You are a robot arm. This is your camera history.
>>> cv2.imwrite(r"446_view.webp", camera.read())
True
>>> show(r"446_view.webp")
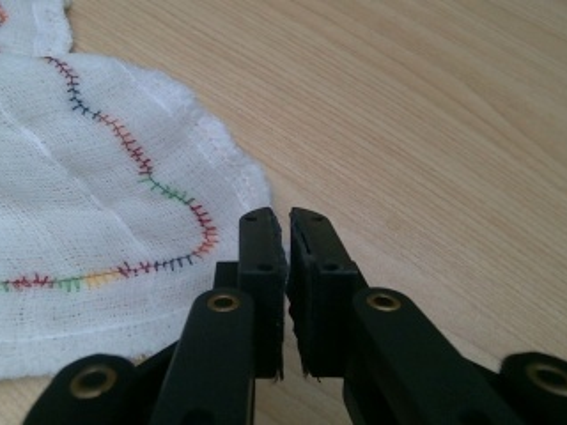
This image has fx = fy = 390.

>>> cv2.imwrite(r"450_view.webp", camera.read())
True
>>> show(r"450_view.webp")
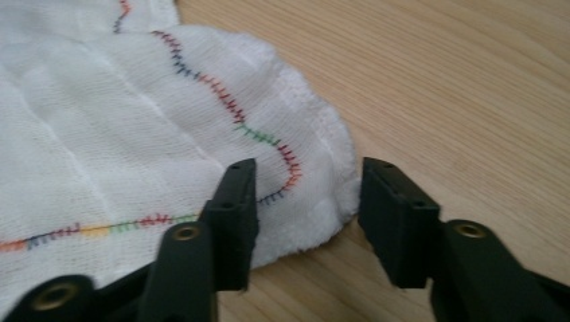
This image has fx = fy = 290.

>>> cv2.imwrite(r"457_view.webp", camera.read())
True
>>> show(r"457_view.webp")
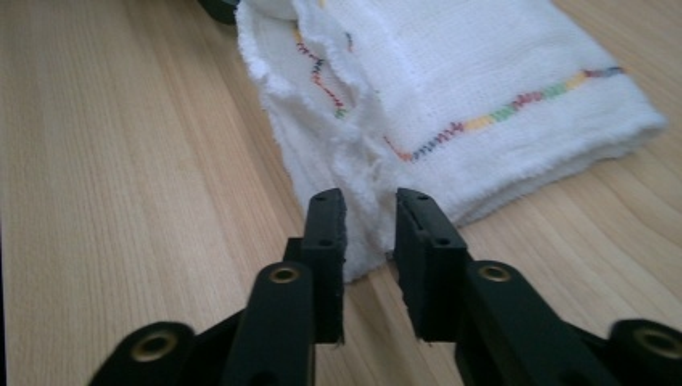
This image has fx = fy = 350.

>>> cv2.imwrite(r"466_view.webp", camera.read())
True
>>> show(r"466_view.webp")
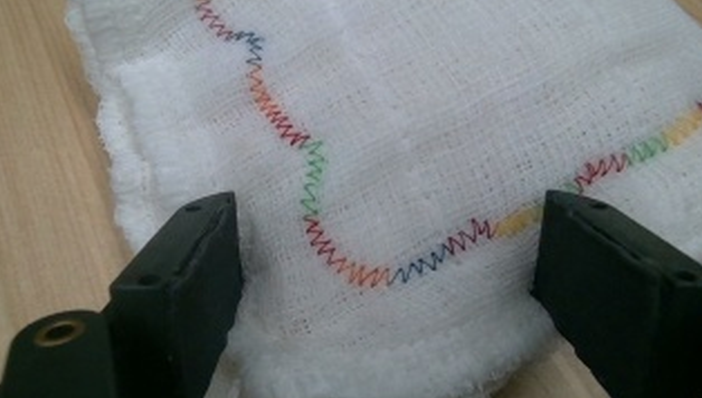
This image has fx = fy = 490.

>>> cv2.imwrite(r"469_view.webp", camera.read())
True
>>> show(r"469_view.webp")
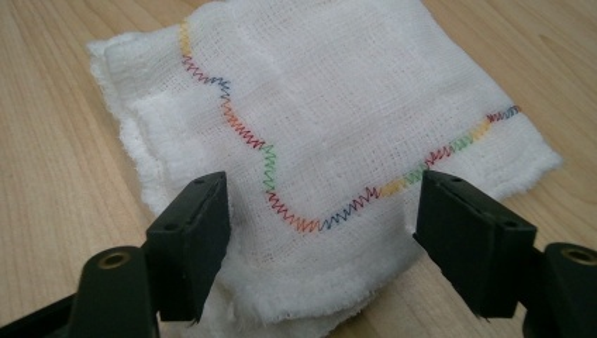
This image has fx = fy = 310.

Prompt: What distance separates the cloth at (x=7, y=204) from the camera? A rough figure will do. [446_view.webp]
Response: Somewhere near 0.11m.

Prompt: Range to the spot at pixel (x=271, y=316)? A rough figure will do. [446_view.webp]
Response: 0.07m.

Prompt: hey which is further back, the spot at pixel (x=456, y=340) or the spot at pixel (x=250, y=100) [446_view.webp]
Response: I think the spot at pixel (x=250, y=100).

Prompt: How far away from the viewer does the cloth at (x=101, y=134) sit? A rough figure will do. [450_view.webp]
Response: The camera is 0.11m from the cloth at (x=101, y=134).

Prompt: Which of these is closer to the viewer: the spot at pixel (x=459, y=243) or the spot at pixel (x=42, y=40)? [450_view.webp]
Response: The spot at pixel (x=459, y=243), it seems.

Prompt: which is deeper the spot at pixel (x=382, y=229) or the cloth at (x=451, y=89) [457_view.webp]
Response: That's the cloth at (x=451, y=89).

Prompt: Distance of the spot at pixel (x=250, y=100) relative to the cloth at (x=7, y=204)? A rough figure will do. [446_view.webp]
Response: The distance is about 0.10m.

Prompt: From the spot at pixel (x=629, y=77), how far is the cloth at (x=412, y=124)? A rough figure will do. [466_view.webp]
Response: Roughly 0.06m.

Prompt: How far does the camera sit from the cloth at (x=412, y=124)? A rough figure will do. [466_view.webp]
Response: It's roughly 0.10m from the lens.

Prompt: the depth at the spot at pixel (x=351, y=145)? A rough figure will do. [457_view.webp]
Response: 0.12m, roughly.

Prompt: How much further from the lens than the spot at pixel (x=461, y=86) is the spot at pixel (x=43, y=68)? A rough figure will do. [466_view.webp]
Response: By about 0.04m.

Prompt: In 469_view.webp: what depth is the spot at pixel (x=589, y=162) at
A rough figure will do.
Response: It's 0.14m away.

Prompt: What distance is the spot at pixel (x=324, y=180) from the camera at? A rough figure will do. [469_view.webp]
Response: Estimated at 0.11m.

